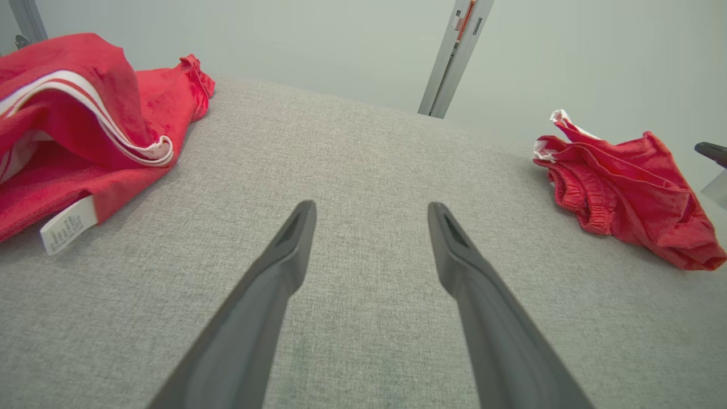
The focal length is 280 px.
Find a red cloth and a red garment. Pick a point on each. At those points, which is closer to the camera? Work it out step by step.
Red cloth: at (115, 112), depth ≈ 18.1 cm
Red garment: at (622, 186), depth ≈ 25.9 cm
Comparison: 18.1 < 25.9
Closer: red cloth
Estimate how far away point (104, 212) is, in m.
0.175
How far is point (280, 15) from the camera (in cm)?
62.2
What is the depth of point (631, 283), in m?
0.236
